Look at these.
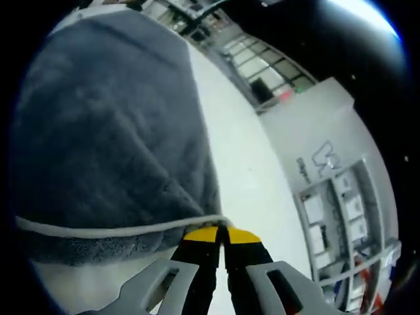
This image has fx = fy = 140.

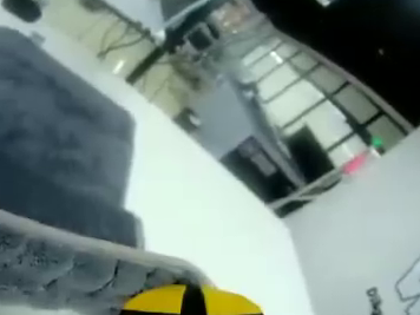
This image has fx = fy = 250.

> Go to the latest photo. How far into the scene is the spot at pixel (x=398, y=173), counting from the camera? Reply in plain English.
Approximately 2.05 metres.
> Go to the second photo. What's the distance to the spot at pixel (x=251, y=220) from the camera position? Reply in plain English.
Maybe 0.67 metres.
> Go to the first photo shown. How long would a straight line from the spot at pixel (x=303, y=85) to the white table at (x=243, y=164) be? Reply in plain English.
About 3.90 metres apart.
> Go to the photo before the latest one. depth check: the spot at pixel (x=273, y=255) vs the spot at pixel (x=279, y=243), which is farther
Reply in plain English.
The spot at pixel (x=279, y=243) is the more distant one.
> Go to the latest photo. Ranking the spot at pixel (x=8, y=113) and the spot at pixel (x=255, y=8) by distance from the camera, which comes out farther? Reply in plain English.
I'd go with the spot at pixel (x=255, y=8).
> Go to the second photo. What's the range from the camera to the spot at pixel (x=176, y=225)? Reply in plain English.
Roughly 0.38 metres from the viewpoint.
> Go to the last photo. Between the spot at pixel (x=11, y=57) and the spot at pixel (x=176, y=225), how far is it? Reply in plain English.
~0.37 metres
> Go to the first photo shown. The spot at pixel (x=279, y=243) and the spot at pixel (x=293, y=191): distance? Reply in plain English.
That's roughly 2.21 metres.
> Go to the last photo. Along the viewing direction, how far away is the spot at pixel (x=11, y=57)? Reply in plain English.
I'd say 0.26 metres.
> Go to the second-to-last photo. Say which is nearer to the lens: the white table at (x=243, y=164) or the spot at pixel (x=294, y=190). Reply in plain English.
Should be the white table at (x=243, y=164).
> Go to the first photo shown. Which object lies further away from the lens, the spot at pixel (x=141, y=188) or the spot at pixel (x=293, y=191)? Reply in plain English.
The spot at pixel (x=293, y=191), I'd say.
